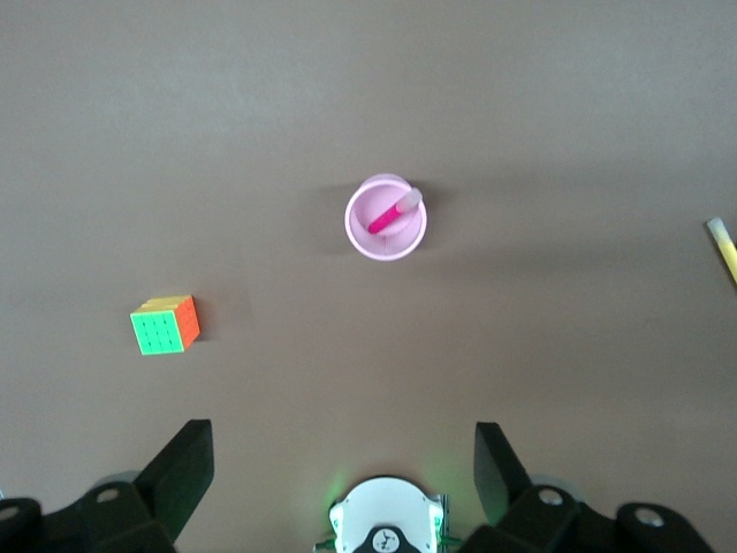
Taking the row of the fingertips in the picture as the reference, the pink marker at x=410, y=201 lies above it.
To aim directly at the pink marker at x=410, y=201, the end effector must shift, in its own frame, up.
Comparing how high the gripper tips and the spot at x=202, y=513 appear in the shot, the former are higher.
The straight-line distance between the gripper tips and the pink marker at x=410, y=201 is 354 millimeters.
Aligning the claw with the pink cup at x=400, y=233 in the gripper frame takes 46 millimeters right and 88 millimeters up.
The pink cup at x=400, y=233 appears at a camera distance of 575 millimeters.
